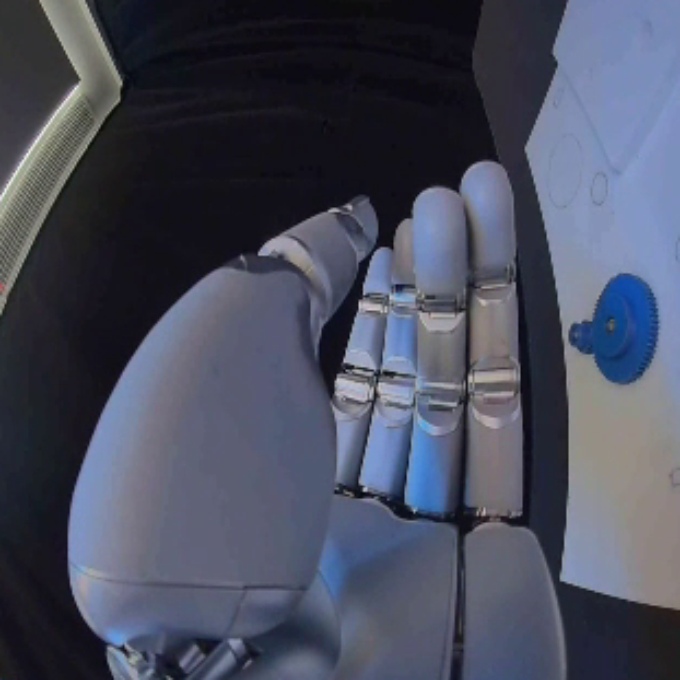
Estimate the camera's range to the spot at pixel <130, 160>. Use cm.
roughly 88.3 centimetres
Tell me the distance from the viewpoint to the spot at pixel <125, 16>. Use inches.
roughly 35.2 inches
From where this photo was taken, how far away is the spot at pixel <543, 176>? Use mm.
roughly 273 millimetres
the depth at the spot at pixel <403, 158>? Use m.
roughly 0.801 metres
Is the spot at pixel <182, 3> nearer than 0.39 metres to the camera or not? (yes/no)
no
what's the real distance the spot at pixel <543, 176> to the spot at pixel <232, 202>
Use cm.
roughly 75.8 centimetres
